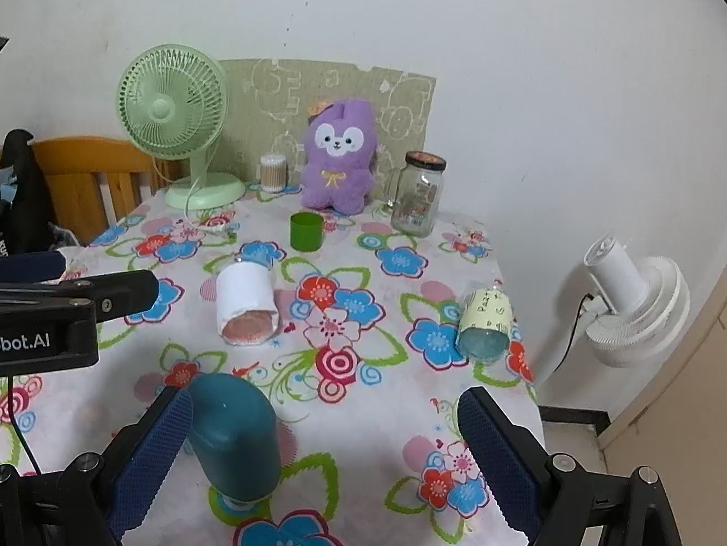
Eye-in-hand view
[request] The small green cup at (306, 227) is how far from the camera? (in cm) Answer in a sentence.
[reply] The small green cup at (306, 227) is at a depth of 50 centimetres.
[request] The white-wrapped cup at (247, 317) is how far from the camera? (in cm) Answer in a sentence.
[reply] The white-wrapped cup at (247, 317) is at a depth of 34 centimetres.
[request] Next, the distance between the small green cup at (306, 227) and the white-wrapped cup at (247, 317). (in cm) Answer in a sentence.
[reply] Taking depth into account, the small green cup at (306, 227) and the white-wrapped cup at (247, 317) are 21 centimetres apart.
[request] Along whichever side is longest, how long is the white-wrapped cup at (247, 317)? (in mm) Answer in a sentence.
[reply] The longest measurement of the white-wrapped cup at (247, 317) is around 91 millimetres.
